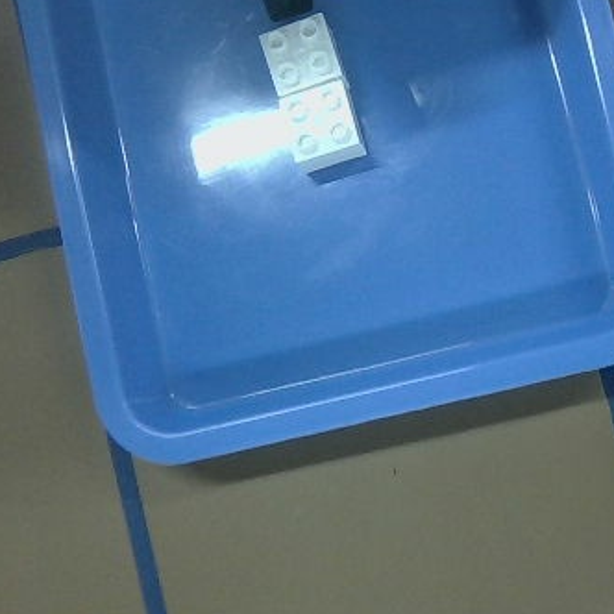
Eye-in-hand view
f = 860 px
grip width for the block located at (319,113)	31mm
